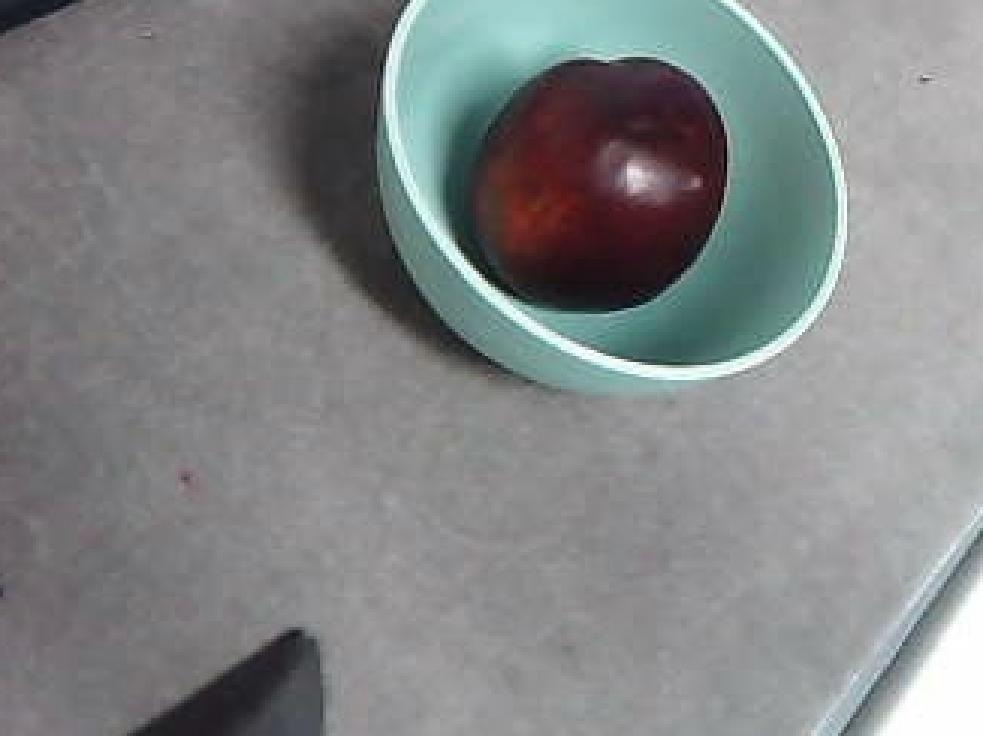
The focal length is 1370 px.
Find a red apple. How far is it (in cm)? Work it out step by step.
Pixel: (601, 164)
Edges: (474, 184), (725, 184)
Size in the image = 725 - 474 = 251 px
Actual size ≈ 6.1 cm
Distance = focal length * actual size / size in the image = 1370 * 6.1 / 251 = 33.3 cm
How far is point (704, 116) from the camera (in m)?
0.336
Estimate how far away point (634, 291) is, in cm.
33.9
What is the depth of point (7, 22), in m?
0.321
